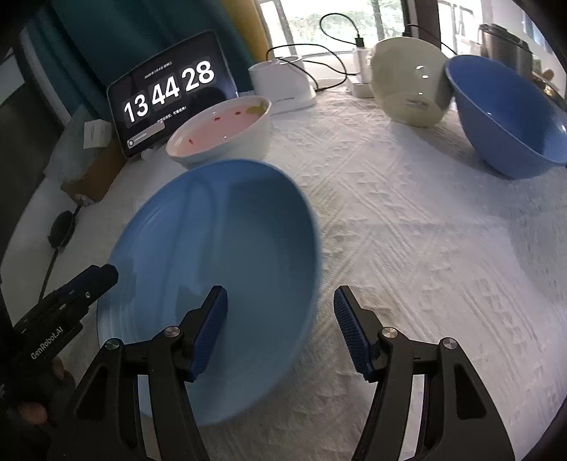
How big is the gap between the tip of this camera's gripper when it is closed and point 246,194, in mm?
75

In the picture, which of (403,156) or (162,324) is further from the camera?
(403,156)

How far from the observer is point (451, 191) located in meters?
0.15

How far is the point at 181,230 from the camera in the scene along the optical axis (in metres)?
0.17

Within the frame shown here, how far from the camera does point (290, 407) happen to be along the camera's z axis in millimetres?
99

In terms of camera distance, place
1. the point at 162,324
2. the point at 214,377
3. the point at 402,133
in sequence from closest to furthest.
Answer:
the point at 214,377
the point at 162,324
the point at 402,133

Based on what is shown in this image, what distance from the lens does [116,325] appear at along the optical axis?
5.21 inches

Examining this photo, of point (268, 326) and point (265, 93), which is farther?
point (265, 93)

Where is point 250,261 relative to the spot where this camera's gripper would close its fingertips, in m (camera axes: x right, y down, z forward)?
(-0.020, -0.017, 0.010)

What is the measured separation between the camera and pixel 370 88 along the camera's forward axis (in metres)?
0.26

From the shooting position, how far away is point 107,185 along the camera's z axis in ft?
1.05

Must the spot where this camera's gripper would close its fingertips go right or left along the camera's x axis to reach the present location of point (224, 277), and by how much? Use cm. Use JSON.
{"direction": "left", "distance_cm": 3.9}

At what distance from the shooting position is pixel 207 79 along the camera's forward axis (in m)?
0.29

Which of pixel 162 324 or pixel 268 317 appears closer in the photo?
pixel 268 317

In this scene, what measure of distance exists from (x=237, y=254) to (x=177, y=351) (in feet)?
0.28

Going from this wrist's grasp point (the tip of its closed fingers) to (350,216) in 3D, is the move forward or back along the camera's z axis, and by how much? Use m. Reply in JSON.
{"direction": "forward", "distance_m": 0.035}

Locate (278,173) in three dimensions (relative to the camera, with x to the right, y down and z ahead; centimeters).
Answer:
(-0.1, -3.8, 13.8)

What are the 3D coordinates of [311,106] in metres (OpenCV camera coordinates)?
(0.047, -0.187, 0.286)

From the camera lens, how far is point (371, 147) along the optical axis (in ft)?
0.67

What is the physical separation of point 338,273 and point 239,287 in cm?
6.6

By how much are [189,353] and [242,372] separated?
0.155ft

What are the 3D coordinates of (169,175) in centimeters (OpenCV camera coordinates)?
(-15.4, -7.8, 27.0)

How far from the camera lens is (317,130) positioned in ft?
0.80

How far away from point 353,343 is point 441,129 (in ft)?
0.89

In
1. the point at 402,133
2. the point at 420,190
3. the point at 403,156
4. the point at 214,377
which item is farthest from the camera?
the point at 402,133

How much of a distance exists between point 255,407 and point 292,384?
2.9 centimetres

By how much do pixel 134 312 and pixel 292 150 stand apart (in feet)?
0.74
